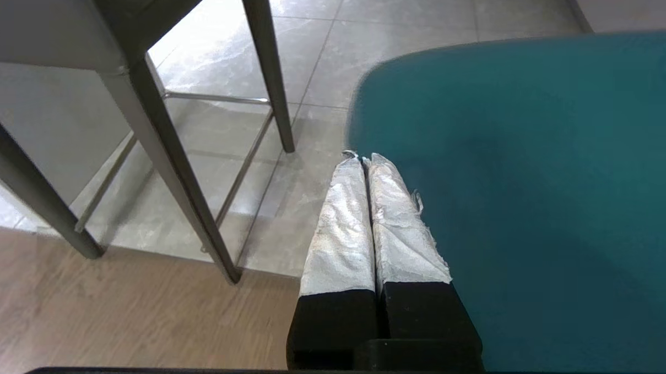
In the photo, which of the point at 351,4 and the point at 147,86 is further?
the point at 351,4

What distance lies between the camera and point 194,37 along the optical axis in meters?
1.461

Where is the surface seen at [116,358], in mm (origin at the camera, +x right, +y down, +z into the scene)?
(-420, 334, 682)

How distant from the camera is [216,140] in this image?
3.485 feet

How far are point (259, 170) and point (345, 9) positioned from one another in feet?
3.187

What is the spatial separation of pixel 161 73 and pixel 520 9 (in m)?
1.468

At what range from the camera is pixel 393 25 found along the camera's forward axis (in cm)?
145.6

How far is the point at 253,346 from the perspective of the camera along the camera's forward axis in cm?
69.0

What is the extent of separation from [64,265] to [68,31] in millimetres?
687

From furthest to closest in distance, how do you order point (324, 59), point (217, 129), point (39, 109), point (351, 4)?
1. point (351, 4)
2. point (324, 59)
3. point (217, 129)
4. point (39, 109)

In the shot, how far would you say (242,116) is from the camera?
3.709 ft

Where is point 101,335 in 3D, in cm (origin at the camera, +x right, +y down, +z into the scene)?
(-47.0, 30.1, 71.1)

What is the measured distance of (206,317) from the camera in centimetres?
72.8

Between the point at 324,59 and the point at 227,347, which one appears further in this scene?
the point at 324,59

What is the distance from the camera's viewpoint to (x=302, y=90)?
120.3 centimetres

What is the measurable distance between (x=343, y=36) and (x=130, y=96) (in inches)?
45.65

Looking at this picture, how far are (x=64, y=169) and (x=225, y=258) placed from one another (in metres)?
0.535

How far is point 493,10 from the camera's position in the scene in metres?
1.499

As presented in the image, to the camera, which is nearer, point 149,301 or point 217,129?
point 149,301

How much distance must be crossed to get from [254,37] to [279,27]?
0.841 meters

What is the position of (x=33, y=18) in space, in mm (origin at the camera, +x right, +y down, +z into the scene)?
(-283, -160, 334)

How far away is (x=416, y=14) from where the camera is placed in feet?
4.967

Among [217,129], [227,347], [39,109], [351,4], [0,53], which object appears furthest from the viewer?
[351,4]
